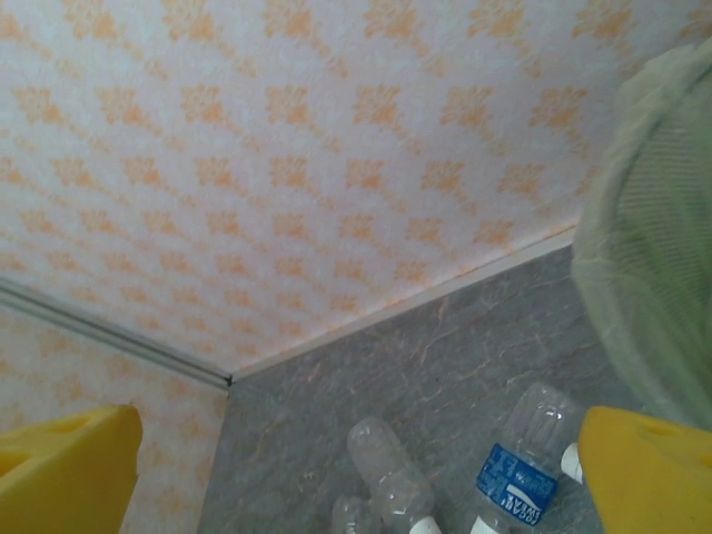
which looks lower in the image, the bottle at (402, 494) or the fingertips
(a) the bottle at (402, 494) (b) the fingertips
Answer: a
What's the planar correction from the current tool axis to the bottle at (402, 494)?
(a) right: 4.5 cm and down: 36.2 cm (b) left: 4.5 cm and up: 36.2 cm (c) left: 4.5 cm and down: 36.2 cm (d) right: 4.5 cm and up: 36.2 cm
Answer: a
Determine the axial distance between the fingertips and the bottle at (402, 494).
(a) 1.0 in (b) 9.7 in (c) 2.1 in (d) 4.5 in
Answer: b
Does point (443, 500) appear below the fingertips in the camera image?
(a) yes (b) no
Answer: a
